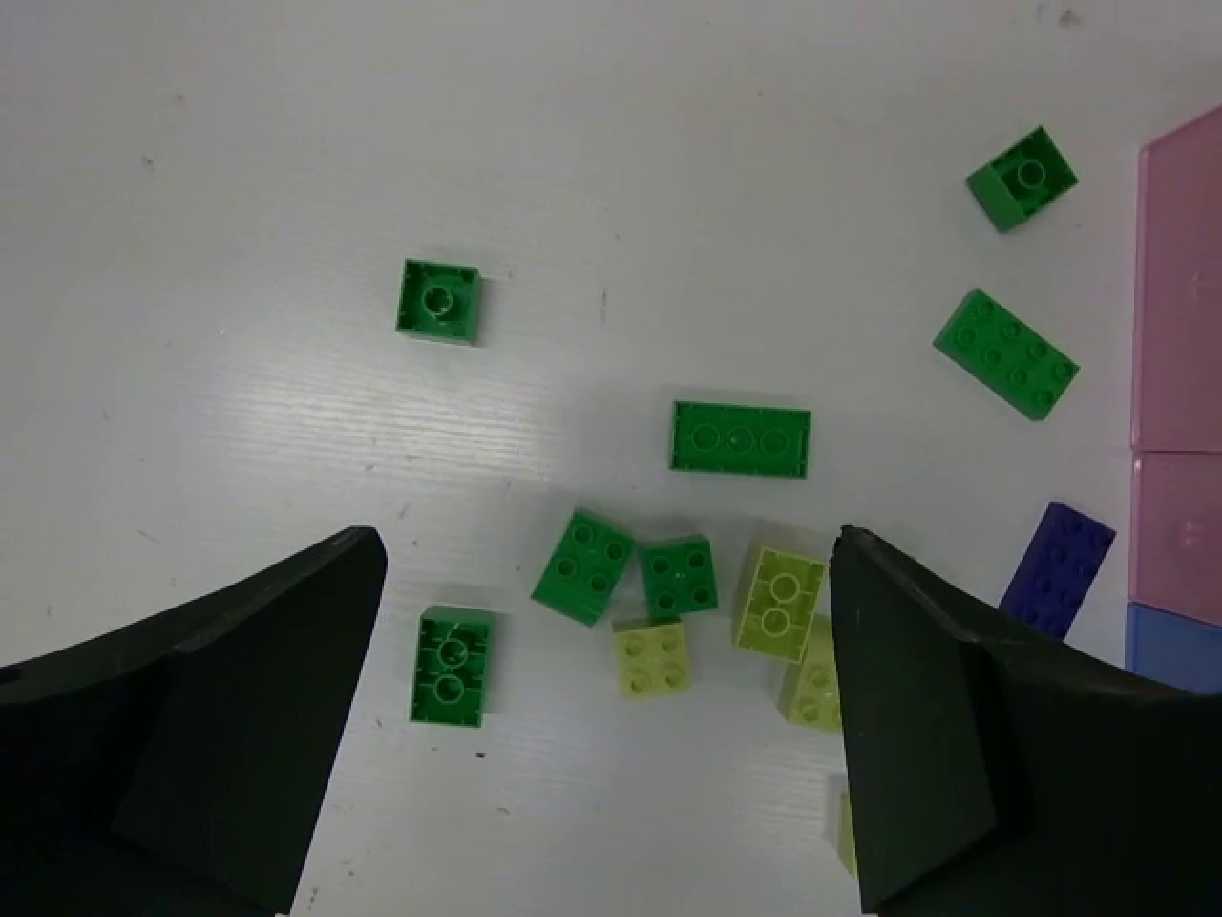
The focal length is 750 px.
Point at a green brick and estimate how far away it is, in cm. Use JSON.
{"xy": [990, 342], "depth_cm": 35.2}
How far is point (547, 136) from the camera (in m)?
0.346
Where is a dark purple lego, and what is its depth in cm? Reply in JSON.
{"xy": [1066, 549], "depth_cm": 35.4}
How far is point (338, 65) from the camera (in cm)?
34.0
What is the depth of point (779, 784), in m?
0.360
